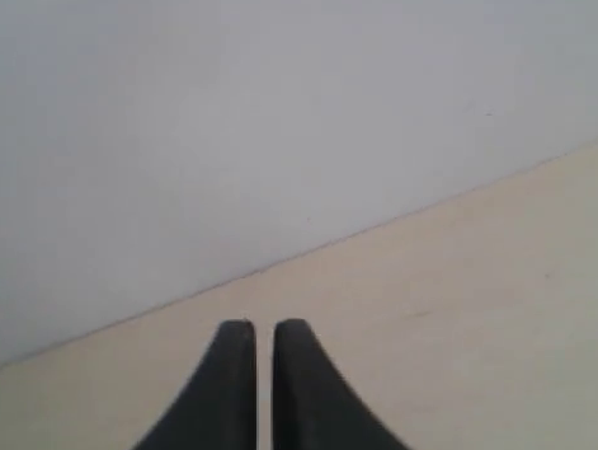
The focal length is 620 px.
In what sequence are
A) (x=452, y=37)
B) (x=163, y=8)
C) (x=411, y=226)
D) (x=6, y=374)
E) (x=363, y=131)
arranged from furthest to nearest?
(x=411, y=226) > (x=363, y=131) > (x=452, y=37) > (x=163, y=8) > (x=6, y=374)

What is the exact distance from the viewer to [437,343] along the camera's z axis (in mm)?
561

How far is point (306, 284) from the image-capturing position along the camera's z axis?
2.264ft

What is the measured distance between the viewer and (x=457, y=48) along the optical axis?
0.579m

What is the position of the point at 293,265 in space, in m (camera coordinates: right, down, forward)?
(-0.006, 0.046, 0.722)

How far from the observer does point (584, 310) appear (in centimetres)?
52.6

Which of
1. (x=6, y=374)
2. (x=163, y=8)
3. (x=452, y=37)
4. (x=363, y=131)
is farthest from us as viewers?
(x=363, y=131)

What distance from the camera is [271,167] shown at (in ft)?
2.126

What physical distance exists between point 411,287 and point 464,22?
0.825 feet

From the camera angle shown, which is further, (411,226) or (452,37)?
(411,226)

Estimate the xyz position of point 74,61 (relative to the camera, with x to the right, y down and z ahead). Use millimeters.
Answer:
(-206, -150, 558)

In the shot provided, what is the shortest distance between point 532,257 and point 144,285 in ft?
1.410

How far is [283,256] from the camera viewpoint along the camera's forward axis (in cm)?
73.0

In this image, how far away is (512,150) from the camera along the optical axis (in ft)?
2.147

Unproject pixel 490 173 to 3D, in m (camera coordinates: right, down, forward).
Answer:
(0.200, -0.054, 0.671)

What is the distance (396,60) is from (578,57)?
167 mm

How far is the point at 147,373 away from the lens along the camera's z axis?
27.26 inches

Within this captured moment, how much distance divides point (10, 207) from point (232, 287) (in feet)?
0.862

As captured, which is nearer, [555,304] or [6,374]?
[6,374]

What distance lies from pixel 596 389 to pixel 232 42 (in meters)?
0.400

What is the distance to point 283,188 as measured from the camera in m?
0.667

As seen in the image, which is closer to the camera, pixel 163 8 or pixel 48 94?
pixel 163 8

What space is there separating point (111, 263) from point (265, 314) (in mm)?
194
